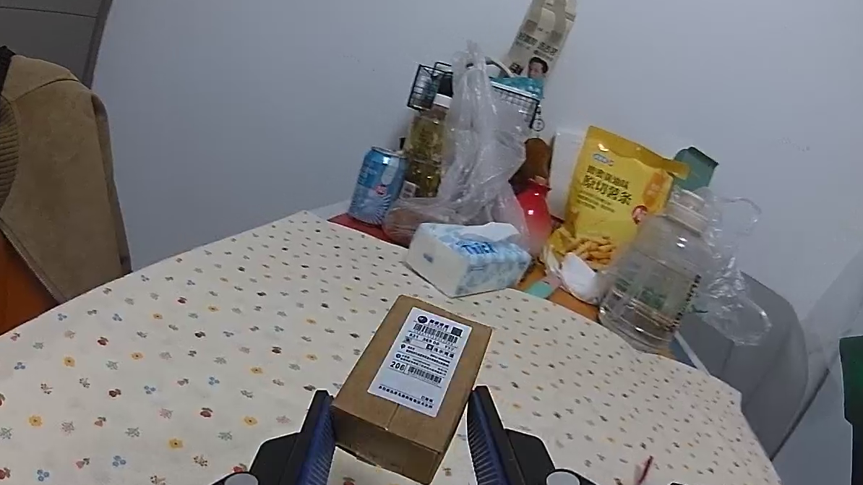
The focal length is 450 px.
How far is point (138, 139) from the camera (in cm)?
122.2
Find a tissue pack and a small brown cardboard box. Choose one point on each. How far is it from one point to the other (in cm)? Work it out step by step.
Tissue pack: at (461, 261), depth ≈ 48.8 cm
Small brown cardboard box: at (397, 437), depth ≈ 10.8 cm
Difference across the image ≈ 9.8 cm
Depth difference = 48.8 - 10.8 = 38.0 cm
Total distance = √(difference across the image² + depth difference²) = √(9.8² + 38.0²) = 39.2 cm
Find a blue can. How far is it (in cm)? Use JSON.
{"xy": [384, 166], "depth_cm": 63.9}
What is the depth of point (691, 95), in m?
0.81
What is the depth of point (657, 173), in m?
0.69
